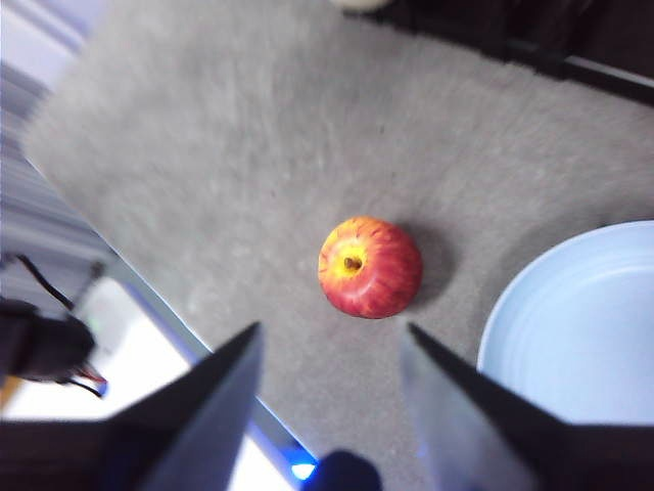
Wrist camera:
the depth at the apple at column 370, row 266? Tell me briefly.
About 31 cm.
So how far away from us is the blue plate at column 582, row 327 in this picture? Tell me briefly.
About 30 cm.
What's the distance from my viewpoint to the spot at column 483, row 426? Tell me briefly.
I'd estimate 8 cm.
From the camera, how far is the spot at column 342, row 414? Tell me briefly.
Roughly 35 cm.
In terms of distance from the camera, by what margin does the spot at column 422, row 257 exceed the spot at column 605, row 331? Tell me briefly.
The spot at column 422, row 257 sits 7 cm further back.
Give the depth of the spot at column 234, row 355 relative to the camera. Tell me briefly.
The depth is 10 cm.
